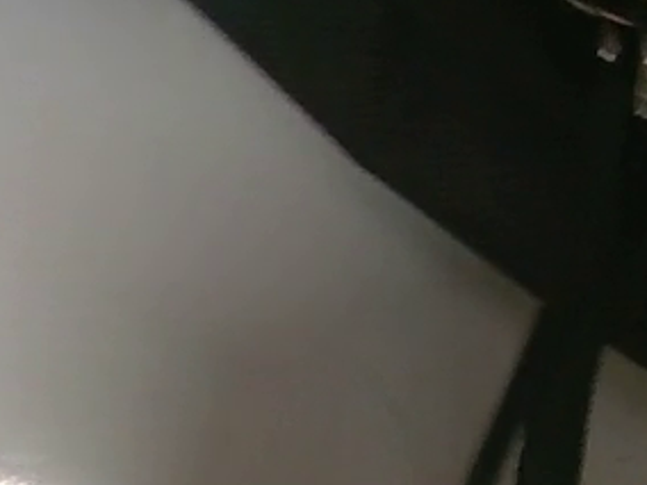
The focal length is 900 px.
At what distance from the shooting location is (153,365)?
0.396ft

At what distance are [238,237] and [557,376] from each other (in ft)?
0.148

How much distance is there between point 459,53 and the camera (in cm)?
11.3

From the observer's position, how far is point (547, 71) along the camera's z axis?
0.365 feet

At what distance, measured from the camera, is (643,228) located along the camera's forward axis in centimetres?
11.2

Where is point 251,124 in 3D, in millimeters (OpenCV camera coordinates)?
(-10, -15, 119)

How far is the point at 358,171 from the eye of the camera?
0.388 feet

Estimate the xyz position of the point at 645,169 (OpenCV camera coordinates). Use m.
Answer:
(0.039, -0.009, 0.111)

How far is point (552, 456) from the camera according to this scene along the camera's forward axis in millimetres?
116

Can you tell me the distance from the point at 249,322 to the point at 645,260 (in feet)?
0.166

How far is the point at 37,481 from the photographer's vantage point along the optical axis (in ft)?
0.401

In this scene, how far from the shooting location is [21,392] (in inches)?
4.81

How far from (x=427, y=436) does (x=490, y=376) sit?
0.037ft

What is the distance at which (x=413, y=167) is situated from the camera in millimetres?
117

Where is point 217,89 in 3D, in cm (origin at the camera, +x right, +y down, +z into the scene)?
(-1.4, -2.0, 12.0)

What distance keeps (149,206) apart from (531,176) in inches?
1.96

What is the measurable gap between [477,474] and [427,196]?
0.037m
